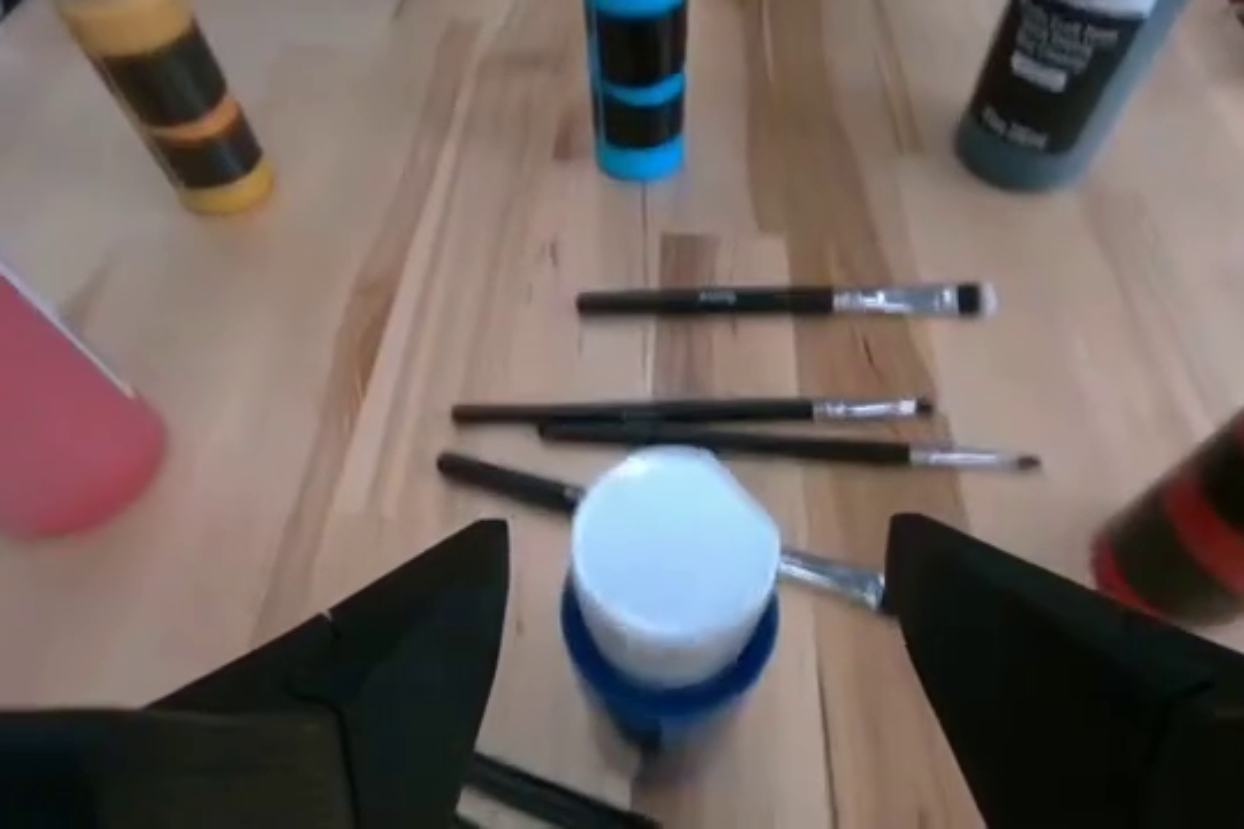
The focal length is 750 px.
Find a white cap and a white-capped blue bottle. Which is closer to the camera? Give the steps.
White cap: at (676, 537), depth: about 9.5 cm
White-capped blue bottle: at (643, 150), depth: about 27.2 cm
Depths: 9.5 < 27.2
Answer: white cap
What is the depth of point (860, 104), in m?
0.306
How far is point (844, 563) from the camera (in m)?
0.197
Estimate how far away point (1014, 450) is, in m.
0.215
